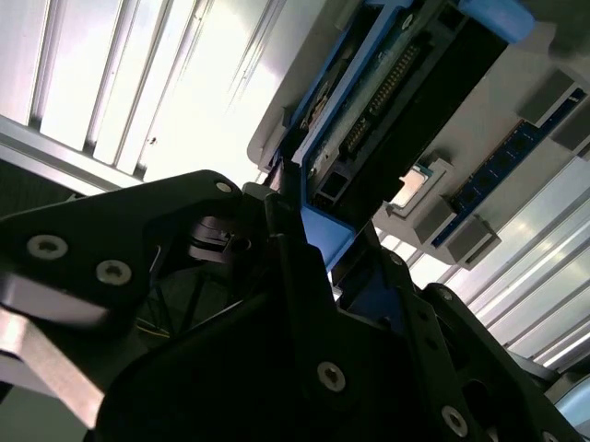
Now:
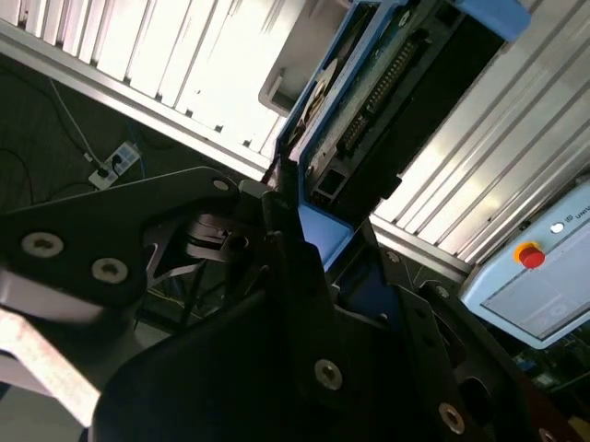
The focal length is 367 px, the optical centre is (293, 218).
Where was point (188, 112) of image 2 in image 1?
[138, 170]
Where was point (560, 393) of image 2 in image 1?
out of view
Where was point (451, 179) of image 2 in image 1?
[539, 264]
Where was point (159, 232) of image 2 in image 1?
on the gripper
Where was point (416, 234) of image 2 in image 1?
hidden
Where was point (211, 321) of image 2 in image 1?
on the gripper
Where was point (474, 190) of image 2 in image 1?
[572, 279]
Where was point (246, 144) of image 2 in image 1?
hidden
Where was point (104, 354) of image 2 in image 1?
on the gripper
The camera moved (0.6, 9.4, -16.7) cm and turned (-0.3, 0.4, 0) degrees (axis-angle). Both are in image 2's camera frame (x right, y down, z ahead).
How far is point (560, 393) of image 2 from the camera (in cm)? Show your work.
Same point in image 1: out of view, so can't triangulate
Depth by eye ≈ 193.1 cm
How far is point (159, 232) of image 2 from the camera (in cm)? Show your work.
Same point in image 1: it moves with the camera, so can't triangulate
Depth by eye ≈ 9.1 cm
